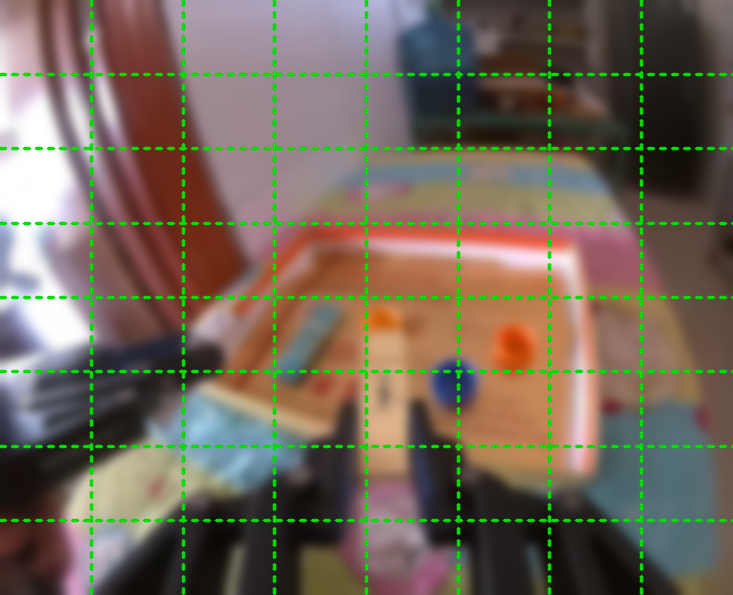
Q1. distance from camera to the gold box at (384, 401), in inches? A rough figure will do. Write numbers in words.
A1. four inches

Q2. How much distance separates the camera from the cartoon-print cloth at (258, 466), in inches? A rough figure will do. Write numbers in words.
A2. eight inches

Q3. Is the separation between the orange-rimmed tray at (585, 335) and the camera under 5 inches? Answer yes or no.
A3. no

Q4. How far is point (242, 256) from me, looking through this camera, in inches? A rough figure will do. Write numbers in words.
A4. seventeen inches

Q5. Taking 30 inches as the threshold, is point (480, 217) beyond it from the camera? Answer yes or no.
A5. no

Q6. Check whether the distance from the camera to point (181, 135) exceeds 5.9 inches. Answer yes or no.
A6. yes

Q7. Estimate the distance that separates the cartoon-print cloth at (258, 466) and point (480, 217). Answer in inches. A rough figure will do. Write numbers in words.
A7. fifteen inches

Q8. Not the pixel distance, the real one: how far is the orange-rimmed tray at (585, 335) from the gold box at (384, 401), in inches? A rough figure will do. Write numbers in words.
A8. seven inches

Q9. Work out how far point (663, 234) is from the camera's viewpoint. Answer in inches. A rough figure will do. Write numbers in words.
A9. forty-five inches

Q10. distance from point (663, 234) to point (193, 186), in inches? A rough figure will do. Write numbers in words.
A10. seventy-three inches

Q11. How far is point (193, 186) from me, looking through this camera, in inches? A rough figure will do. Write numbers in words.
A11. fourteen inches

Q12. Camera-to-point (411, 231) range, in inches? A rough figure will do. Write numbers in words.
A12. fourteen inches

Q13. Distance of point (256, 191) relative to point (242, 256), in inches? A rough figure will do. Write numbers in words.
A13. four inches

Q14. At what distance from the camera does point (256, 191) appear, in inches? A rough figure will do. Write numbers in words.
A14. eighteen inches

